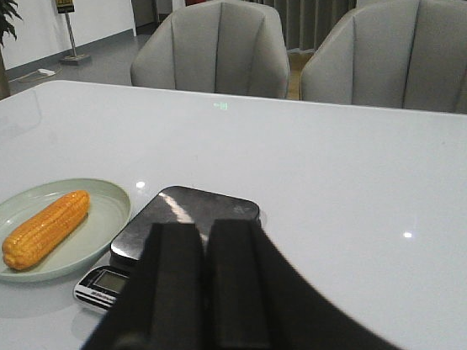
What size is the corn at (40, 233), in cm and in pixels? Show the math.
Physical span ≈ 13.1 cm
Opposite edges: (6, 263), (87, 193)
Apparent span = √((87 − 6)² + (263 − 193)²) = 107 px
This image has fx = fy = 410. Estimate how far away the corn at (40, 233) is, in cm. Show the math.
Distance from the camera = focal length × physical span ÷ apparent span = 410 × 13.1 ÷ 107 = 50.2 cm
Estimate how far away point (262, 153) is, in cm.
70.6
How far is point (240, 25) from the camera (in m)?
1.218
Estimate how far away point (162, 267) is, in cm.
8.7
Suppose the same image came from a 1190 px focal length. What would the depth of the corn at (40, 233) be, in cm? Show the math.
Distance from the camera = focal length × physical span ÷ apparent span = 1190 × 13.1 ÷ 107 = 145.7 cm
